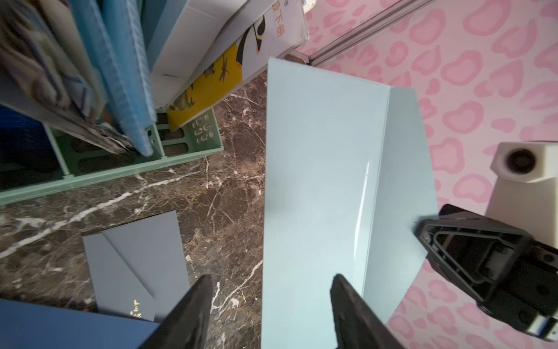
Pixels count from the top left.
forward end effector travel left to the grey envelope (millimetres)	127
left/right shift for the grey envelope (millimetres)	188 to the left
